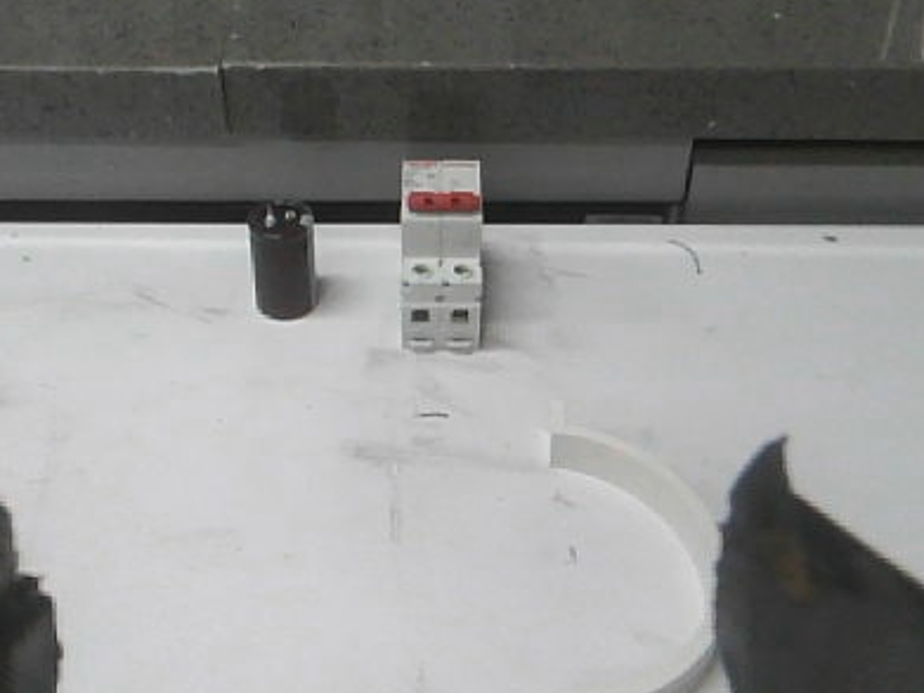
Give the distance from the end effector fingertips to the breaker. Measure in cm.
39.3 centimeters
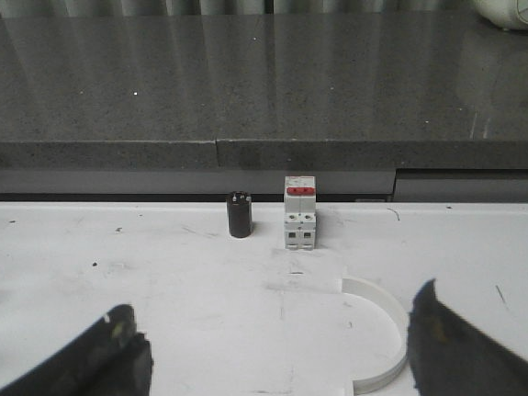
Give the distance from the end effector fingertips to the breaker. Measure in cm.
39.6 centimeters
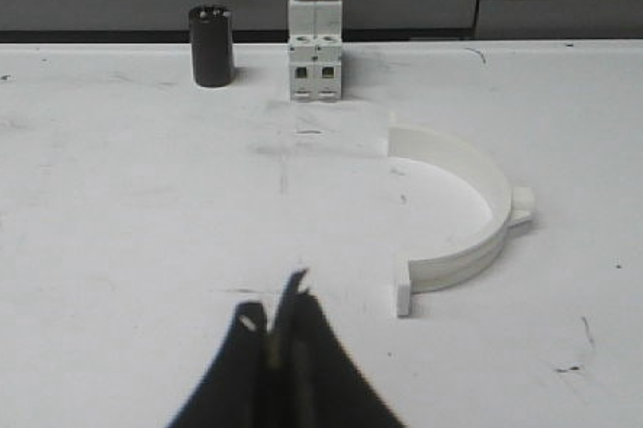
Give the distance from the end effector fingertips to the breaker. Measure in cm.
37.5 centimeters
